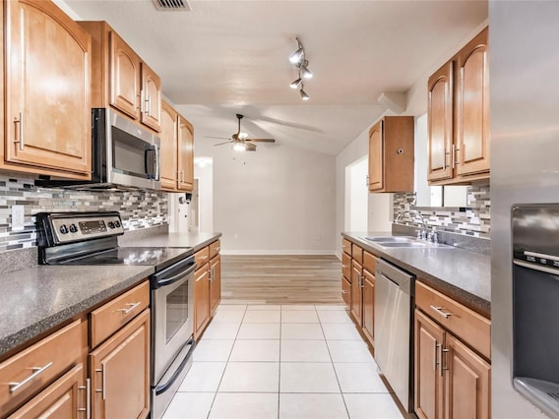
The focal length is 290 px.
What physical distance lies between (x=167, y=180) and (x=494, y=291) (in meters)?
2.59

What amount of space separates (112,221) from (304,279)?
3.31 metres

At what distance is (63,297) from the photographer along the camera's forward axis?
41.9 inches

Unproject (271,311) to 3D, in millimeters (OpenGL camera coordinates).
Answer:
(-98, -1202, -3440)

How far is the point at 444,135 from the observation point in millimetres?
1882

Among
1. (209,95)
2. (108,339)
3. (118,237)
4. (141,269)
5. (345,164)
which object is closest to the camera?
(108,339)

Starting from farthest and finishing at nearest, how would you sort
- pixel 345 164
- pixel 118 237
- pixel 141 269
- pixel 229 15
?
pixel 345 164
pixel 118 237
pixel 229 15
pixel 141 269

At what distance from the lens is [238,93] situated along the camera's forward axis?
3193 mm

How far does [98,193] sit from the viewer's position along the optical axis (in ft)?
7.36

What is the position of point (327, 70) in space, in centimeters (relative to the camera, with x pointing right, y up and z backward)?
(42, 123, -258)

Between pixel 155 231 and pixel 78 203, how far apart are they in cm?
122

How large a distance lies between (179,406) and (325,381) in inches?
38.9

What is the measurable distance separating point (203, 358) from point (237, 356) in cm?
28

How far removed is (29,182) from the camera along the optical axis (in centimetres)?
158

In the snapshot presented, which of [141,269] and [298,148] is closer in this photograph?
[141,269]

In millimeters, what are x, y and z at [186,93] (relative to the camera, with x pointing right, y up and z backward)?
(-1017, 1265, -3195)

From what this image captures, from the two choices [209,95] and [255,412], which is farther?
[209,95]

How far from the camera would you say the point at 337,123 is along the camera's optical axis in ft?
15.7

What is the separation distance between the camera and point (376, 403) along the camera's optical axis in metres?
1.85

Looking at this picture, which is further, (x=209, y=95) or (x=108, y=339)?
(x=209, y=95)

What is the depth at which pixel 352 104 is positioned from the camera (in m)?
3.55

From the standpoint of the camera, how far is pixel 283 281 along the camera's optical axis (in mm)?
4754

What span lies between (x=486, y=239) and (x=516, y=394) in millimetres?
1442
